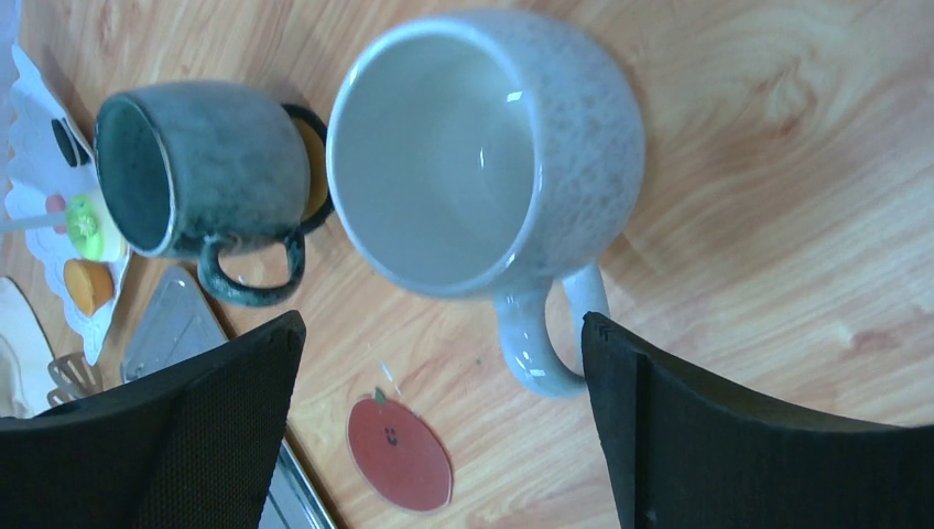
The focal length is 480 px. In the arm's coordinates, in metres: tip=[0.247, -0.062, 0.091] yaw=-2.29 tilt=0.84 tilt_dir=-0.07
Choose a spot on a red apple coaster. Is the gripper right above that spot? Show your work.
Red apple coaster: pixel (397, 451)
Where the gripper would land: (551, 270)
Gap right in the picture ≈ -0.101 m
Gap up in the picture ≈ -0.135 m
Picture right, in the arm's axes = (cos(yaw), sin(yaw)) = (cos(-2.29), sin(-2.29)) = (-0.659, -0.752)
Picture up, in the arm's axes = (-sin(yaw), cos(yaw)) = (0.752, -0.659)
Move = gap right × picture right + gap up × picture up = -0.101 × (-0.659, -0.752) + (-0.135) × (0.752, -0.659) = (-0.035, 0.165) m
Target = tip + move = (0.247, -0.062) + (-0.035, 0.165) = (0.212, 0.103) m
Distance to move = √((-0.035)² + 0.165²) = 0.169 m
Lined up (within 0.02 m)? 0.169 ≥ 0.02, so no
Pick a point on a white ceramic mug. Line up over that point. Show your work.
White ceramic mug: pixel (488, 135)
Where the gripper would land: (551, 270)
Gap right in the picture ≈ -0.023 m
Gap up in the picture ≈ 0.060 m
Picture right, in the arm's axes = (cos(yaw), sin(yaw)) = (cos(-2.29), sin(-2.29)) = (-0.659, -0.752)
Picture up, in the arm's axes = (-sin(yaw), cos(yaw)) = (0.752, -0.659)
Move = gap right × picture right + gap up × picture up = -0.023 × (-0.659, -0.752) + 0.060 × (0.752, -0.659) = (0.060, -0.022) m
Target = tip + move = (0.247, -0.062) + (0.060, -0.022) = (0.307, -0.084) m
Distance to move = √(0.060² + (-0.022)²) = 0.064 m
Lined up to begin with (within 0.02 m)? 0.064 ≥ 0.02, so no
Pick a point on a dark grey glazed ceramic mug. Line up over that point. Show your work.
Dark grey glazed ceramic mug: pixel (199, 148)
Where the gripper would land: (551, 270)
Gap right in the picture ≈ -0.140 m
Gap up in the picture ≈ 0.055 m
Picture right, in the arm's axes = (cos(yaw), sin(yaw)) = (cos(-2.29), sin(-2.29)) = (-0.659, -0.752)
Picture up, in the arm's axes = (-sin(yaw), cos(yaw)) = (0.752, -0.659)
Move = gap right × picture right + gap up × picture up = -0.140 × (-0.659, -0.752) + 0.055 × (0.752, -0.659) = (0.134, 0.069) m
Target = tip + move = (0.247, -0.062) + (0.134, 0.069) = (0.381, 0.007) m
Distance to move = √(0.134² + 0.069²) = 0.151 m
Lined up to begin with (within 0.02 m)? 0.151 ≥ 0.02, so no
